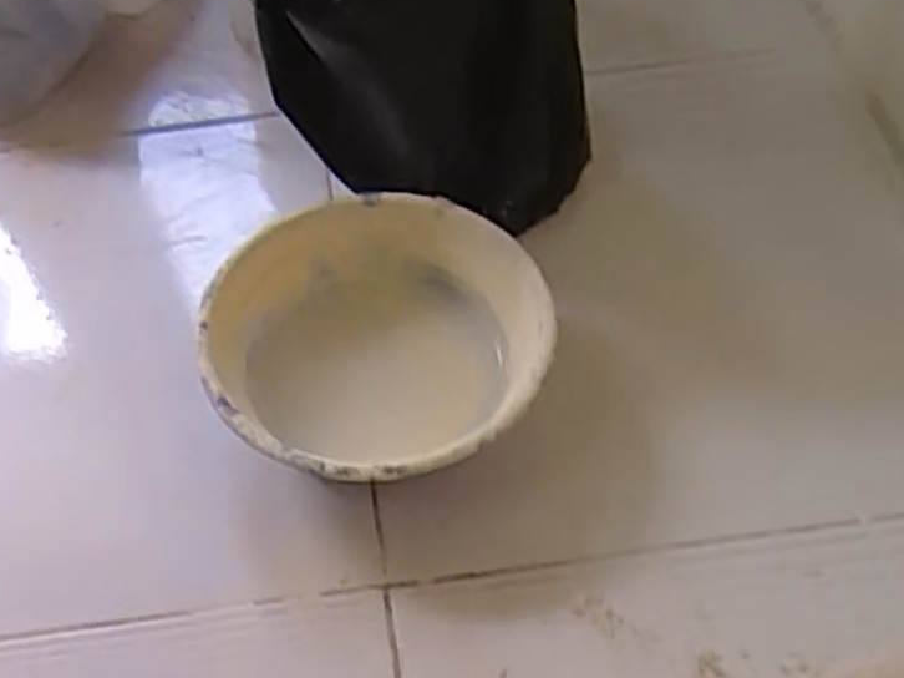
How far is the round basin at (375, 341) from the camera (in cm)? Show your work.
Opposite edges: (196, 339), (556, 339)
True span ≈ 21.5 cm
Span in pixels = 556 - 196 = 360 px
Focal length ≈ 970 px
Depth = focal length * true span / span in pixels = 970 * 21.5 / 360 = 57.9 cm
